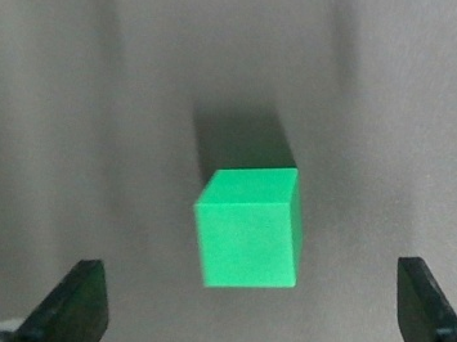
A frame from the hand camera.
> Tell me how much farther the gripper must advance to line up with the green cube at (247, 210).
1.4 cm
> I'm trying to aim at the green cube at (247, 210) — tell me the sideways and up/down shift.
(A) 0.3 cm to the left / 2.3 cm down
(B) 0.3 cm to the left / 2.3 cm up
(B) 0.3 cm to the left / 2.3 cm up
